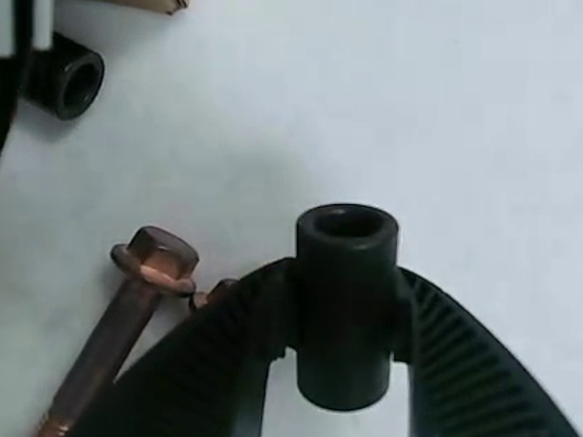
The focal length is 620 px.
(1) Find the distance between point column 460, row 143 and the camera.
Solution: That's 0.16 m.
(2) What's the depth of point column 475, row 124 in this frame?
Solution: The camera is 0.16 m from point column 475, row 124.
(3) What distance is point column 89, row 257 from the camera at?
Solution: Estimated at 0.17 m.
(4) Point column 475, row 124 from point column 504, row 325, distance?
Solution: Looks like 0.05 m.
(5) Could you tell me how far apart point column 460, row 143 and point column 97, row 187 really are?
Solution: Around 0.10 m, point to point.
